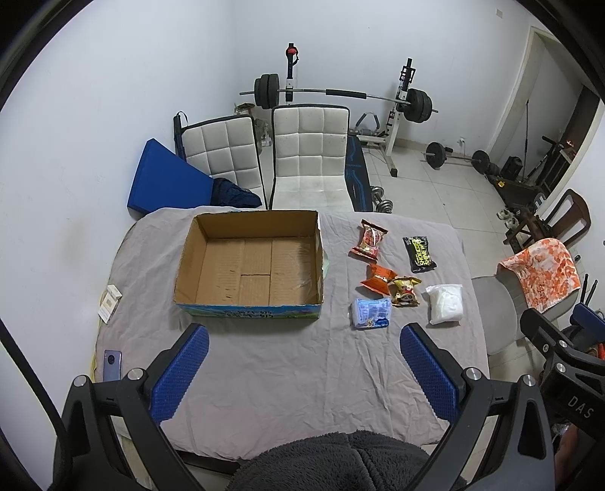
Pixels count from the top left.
Prompt: Which one is more distant from the lens: the red snack bag at pixel 369,242 or the white bag at pixel 445,303? Reply in plain English.
Response: Comparing how far the red snack bag at pixel 369,242 and the white bag at pixel 445,303 are from the camera, the farther is the red snack bag.

Prompt: What's the straight distance from the white bag at pixel 445,303 over to point 320,97? Reply in plain English.
Response: distance from the white bag at pixel 445,303 to point 320,97 is roughly 203.3cm

Prompt: Looking at this photo, is the empty open cardboard box at pixel 250,264 or the blue packet at pixel 371,312 farther from where the picture was taken? Reply in plain English.
Response: Looking at the empty open cardboard box at pixel 250,264 and the blue packet at pixel 371,312, the one further back is the empty open cardboard box.

Prompt: What depth does the camera see the grey-clothed table at pixel 284,370 at? Reply in plain English.
Response: The estimated depth of the grey-clothed table at pixel 284,370 from the camera is 46.3cm.

Prompt: depth check: point 130,348 beyond point 320,97?
Response: No

Prompt: Camera distance of the orange packet at pixel 378,280? Reply in plain English.
Response: The camera sees the orange packet at pixel 378,280 at a depth of 55.6cm.

Prompt: What's the 3D distance point 130,348 to the empty open cardboard box at pixel 250,264? Reply in plain English.
Response: The actual distance between point 130,348 and the empty open cardboard box at pixel 250,264 is close to 41.5cm.

Prompt: As seen in the photo, which lies farther from the camera: point 438,374 or the black wipes pack at pixel 419,254? Reply in plain English.
Response: Comparing how far point 438,374 and the black wipes pack at pixel 419,254 are from the camera, the farther is the black wipes pack at pixel 419,254.

